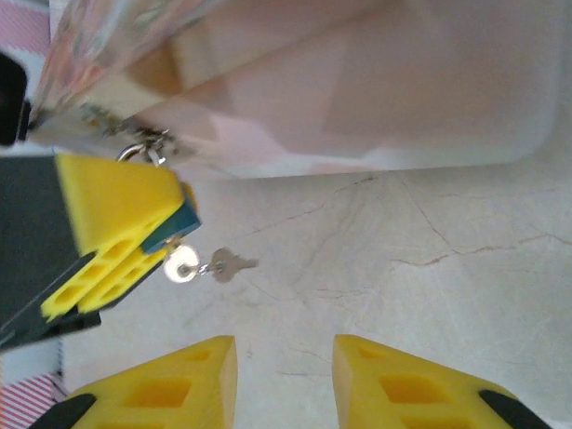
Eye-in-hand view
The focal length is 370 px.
- camera depth of the point at x=22, y=224: 0.11 m
- the point at x=246, y=393 or the point at x=256, y=68 farther away: The point at x=246, y=393
- sensor-to-point at x=441, y=320 distance: 0.17 m
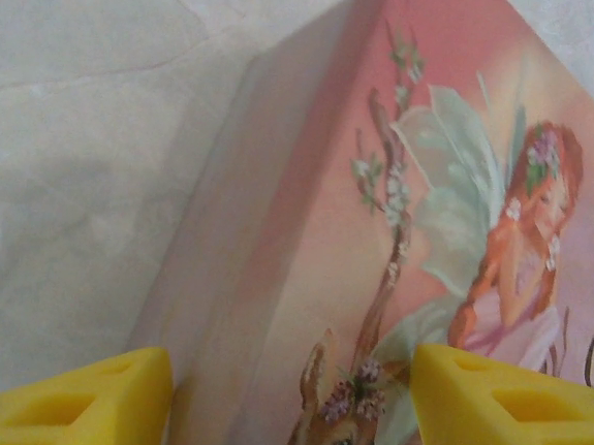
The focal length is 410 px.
- camera depth of the point at x=253, y=110: 0.13 m
- the point at x=276, y=327 or the point at x=164, y=224 farther away: The point at x=164, y=224
- sensor-to-point at x=314, y=164 distance: 0.08 m
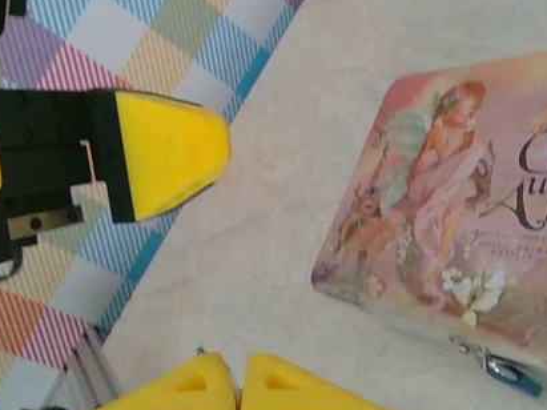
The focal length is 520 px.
- camera depth of the point at x=317, y=96: 0.64 m
- the point at x=136, y=69 or the point at x=280, y=333 farther away: The point at x=136, y=69
- sensor-to-point at x=115, y=124 distance: 0.22 m
